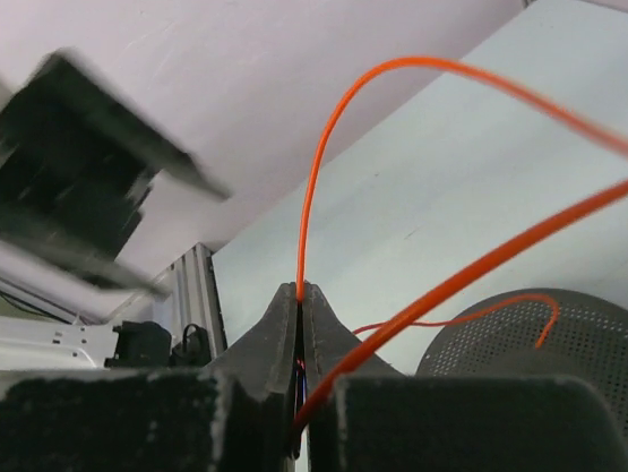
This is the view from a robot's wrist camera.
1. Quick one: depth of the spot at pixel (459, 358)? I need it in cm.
Around 38.2 centimeters.
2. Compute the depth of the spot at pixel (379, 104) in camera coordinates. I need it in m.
Approximately 0.782 meters.
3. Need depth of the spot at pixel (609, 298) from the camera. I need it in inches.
Approximately 15.8 inches.
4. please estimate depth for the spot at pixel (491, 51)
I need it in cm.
69.4 centimeters, roughly.
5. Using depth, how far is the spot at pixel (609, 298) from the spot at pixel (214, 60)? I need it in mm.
Roughly 591 millimeters.
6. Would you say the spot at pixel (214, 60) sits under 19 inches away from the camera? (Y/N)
N
